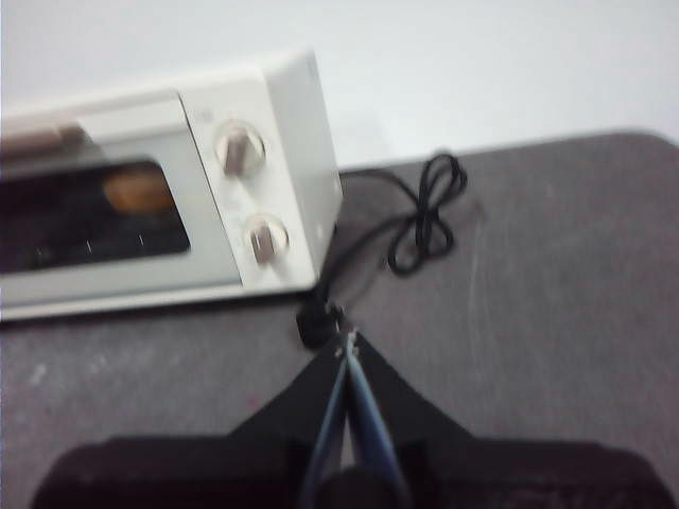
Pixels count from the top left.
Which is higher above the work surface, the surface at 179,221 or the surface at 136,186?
Of the surface at 179,221 and the surface at 136,186, the surface at 136,186 is higher.
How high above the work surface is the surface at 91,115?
The surface at 91,115 is 18.7 centimetres above the work surface.
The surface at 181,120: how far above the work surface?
Relative to the work surface, the height of the surface at 181,120 is 17.3 centimetres.
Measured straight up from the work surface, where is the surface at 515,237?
Measured up from the work surface, the surface at 515,237 is at 0.0 centimetres.
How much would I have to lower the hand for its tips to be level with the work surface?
The tool tip's height over the work surface is 14.2 centimetres.
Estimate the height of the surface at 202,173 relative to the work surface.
The surface at 202,173 is 13.3 centimetres above the work surface.
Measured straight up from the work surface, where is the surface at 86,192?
Relative to the work surface, the height of the surface at 86,192 is 13.1 centimetres.
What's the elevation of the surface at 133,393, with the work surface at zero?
The surface at 133,393 is 0.0 centimetres above the work surface.
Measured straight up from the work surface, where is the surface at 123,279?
The surface at 123,279 is 5.1 centimetres above the work surface.
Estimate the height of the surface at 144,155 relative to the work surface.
Measured up from the work surface, the surface at 144,155 is at 15.3 centimetres.
